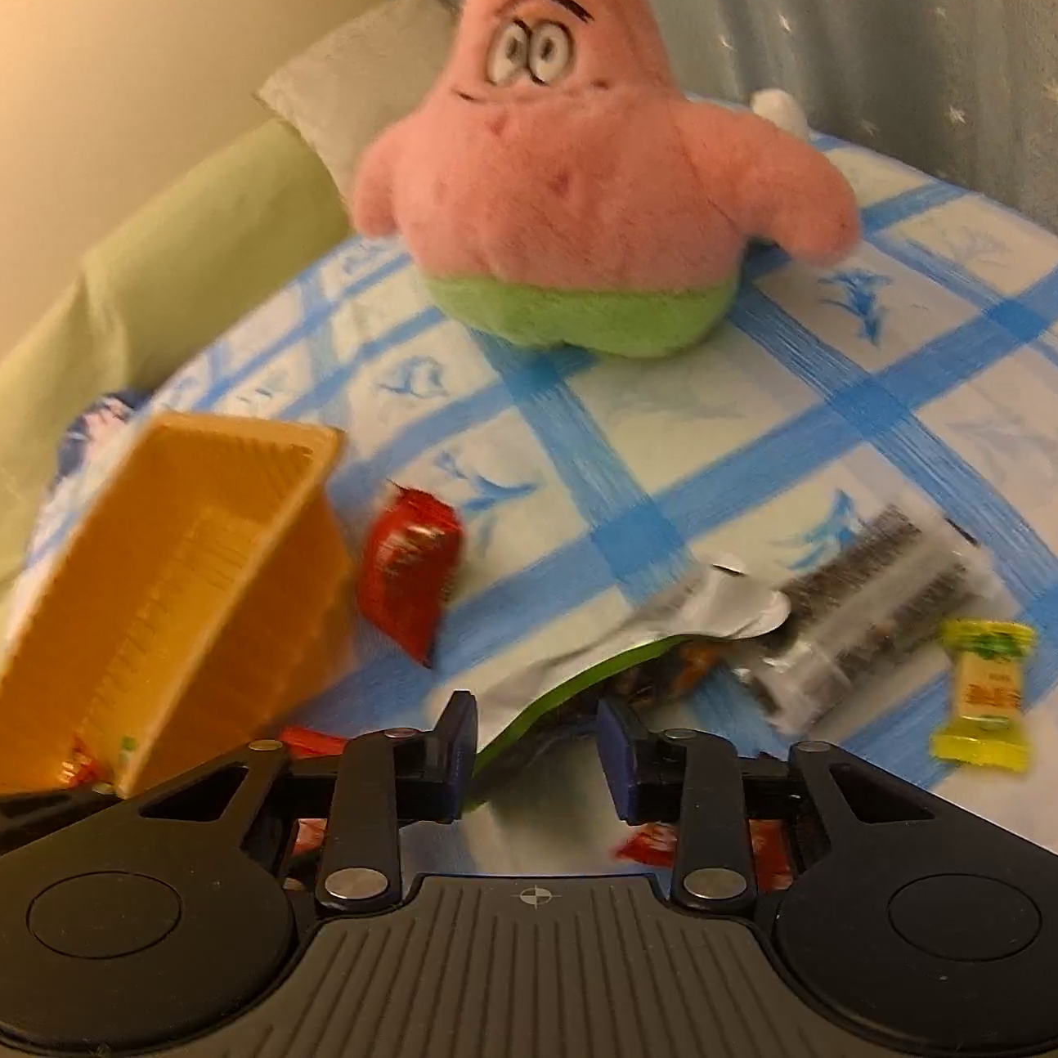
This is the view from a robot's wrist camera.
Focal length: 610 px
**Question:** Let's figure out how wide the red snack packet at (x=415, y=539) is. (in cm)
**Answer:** 3 centimeters

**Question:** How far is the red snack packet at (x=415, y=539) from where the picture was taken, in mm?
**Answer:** 216 millimeters

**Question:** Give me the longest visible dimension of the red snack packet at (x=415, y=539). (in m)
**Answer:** 0.05 meters

